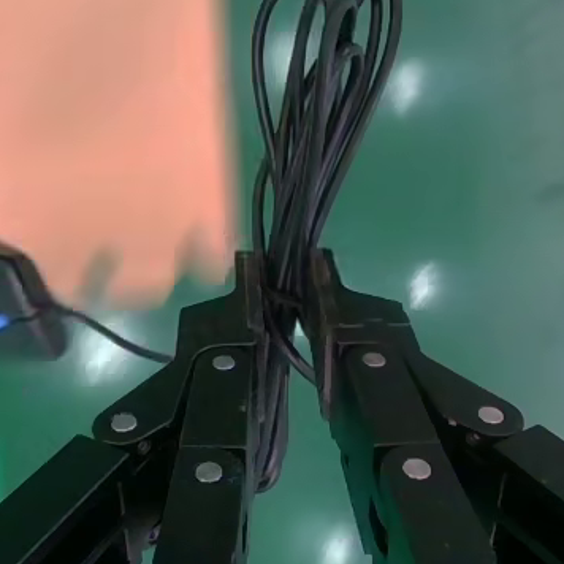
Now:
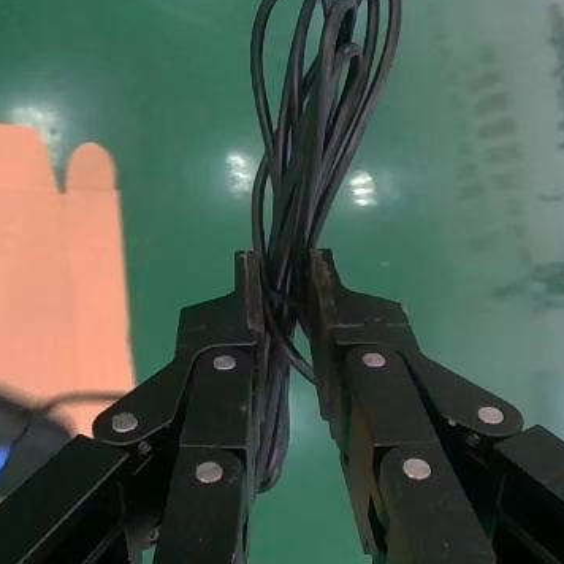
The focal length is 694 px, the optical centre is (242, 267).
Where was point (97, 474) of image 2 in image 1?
on the gripper
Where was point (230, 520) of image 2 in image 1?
on the gripper
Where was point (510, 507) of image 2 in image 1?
on the gripper
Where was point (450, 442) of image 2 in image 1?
on the gripper
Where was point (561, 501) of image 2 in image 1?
on the gripper
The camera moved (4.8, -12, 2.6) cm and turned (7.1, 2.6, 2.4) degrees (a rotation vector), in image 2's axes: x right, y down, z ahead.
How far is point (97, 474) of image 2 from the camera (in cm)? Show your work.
Same point in image 1: it moves with the camera, so can't triangulate
Depth by eye ≈ 9.1 cm
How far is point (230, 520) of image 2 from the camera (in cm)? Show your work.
Same point in image 1: it moves with the camera, so can't triangulate
Depth by eye ≈ 8.1 cm
